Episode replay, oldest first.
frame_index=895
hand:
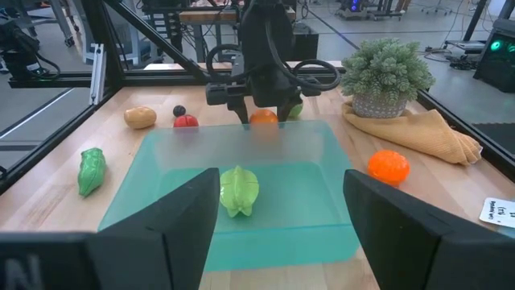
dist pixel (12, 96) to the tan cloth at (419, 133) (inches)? 145.2 in.
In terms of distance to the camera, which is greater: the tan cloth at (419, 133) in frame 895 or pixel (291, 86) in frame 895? The tan cloth at (419, 133) in frame 895.
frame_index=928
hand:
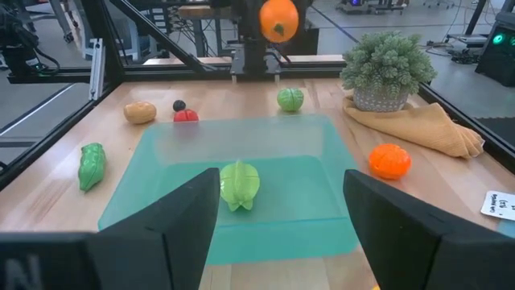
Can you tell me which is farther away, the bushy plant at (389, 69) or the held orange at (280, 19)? The bushy plant.
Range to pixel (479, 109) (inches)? 84.6 in.
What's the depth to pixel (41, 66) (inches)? 27.2 in.
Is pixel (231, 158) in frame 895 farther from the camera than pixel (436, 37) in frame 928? No.
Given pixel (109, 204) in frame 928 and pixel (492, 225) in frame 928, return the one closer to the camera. Pixel (109, 204) in frame 928.
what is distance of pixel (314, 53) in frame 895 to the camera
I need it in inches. 94.8 in.
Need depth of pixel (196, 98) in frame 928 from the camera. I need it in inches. 22.9 in.
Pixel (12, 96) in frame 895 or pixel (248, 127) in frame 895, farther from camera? Pixel (12, 96) in frame 895.
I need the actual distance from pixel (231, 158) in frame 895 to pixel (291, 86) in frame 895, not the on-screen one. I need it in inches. 5.4 in.
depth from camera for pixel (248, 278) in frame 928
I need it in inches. 9.8 in.
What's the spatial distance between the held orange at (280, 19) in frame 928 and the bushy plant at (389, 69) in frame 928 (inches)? 7.7 in.
